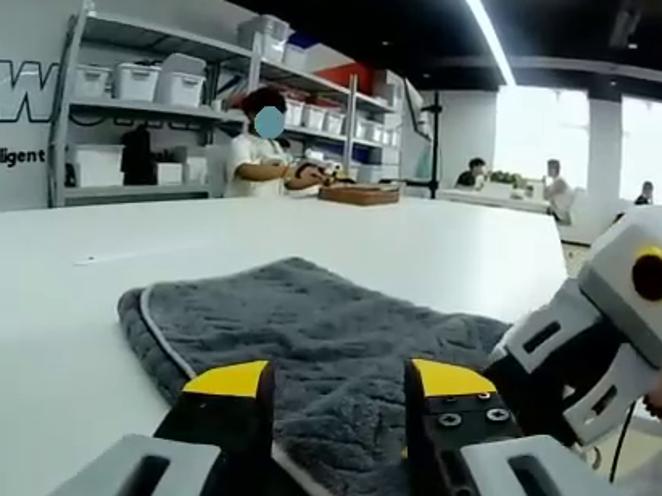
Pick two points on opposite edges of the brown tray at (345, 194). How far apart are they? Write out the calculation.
Actual span ≈ 36.2 cm
Edge pixels: (319, 193), (398, 196)
Span in pixels = √((398 − 319)² + (196 − 193)²) = 79 px
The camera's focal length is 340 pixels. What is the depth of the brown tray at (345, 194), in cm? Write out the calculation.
Distance = focal length × actual span ÷ span in pixels = 340 × 36.2 ÷ 79 = 155.8 cm
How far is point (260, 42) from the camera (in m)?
2.564
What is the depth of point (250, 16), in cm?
311.8
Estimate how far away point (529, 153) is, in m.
4.794
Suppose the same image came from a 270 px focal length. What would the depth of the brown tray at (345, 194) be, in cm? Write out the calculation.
Distance = focal length × actual span ÷ span in pixels = 270 × 36.2 ÷ 79 = 123.7 cm
